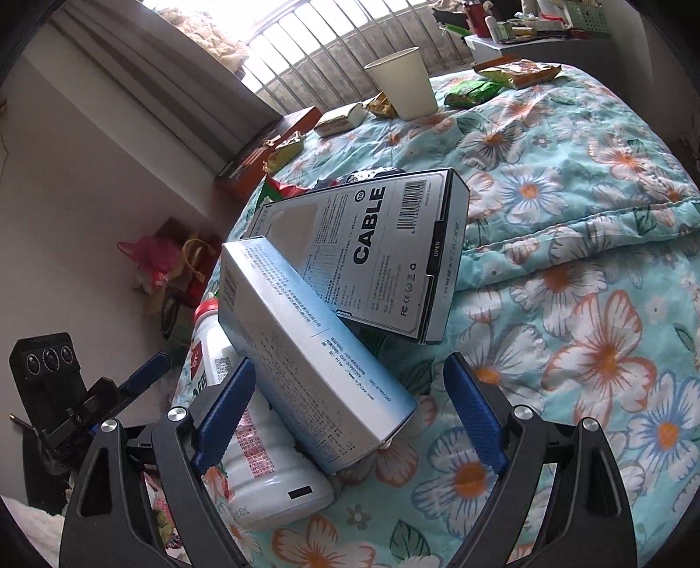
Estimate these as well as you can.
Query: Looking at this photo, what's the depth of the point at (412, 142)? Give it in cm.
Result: 24.3 cm
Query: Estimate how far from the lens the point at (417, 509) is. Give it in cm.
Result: 10.7 cm
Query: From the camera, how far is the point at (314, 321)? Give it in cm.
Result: 12.8 cm
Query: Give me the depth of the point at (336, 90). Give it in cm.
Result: 180.1 cm
